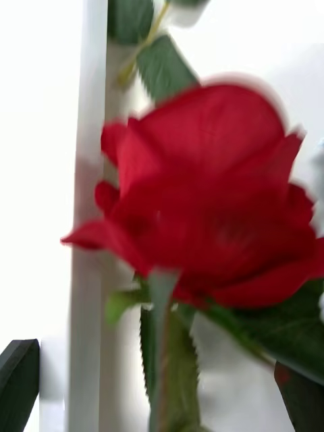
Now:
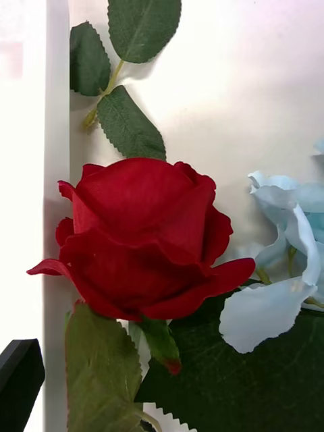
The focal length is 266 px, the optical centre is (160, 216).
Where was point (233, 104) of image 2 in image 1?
[299, 59]
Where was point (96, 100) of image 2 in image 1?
[134, 52]
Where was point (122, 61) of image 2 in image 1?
[167, 4]
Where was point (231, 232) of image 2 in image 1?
[312, 204]
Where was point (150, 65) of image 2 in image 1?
[198, 12]
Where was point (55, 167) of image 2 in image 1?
[89, 120]
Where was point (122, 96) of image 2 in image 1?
[166, 46]
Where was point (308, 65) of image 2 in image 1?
out of view
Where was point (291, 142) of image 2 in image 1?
out of view
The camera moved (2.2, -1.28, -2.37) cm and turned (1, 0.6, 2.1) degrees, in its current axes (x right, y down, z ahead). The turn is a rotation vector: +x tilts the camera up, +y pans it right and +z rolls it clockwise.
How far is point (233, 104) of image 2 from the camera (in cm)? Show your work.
In image 1: (299, 59)
Lens distortion: small
With the camera's turn undone = (299, 59) rotated by (-1, -0.6, -2.1) degrees = (288, 61)
Shift in x = 288 - 233 = 55 px
Pixels from centre = 288 - 160 = 128 px
Depth = (focal length × move right - pixels from centre × move ahead) / shift = (266 × 2.2 - 128 × (-2.37)) / 55 = (585.2 - (-303.36)) / 55 = 888.56 / 55 = 16.2 cm
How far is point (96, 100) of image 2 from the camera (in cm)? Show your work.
In image 1: (134, 52)
Lens distortion: small
With the camera's turn undone = (134, 52) rotated by (-1, -0.6, -2.1) degrees = (126, 59)
Shift in y = 59 - 100 = -41 px
Pixels from centre = 59 - 216 = -157 px
Depth = (focal length × move down - pixels from centre × move ahead) / shift = (266 × (-1.28) - (-157) × (-2.37)) / (-41) = (-340.48 - 372.09) / (-41) = -712.57 / (-41) = 17.4 cm
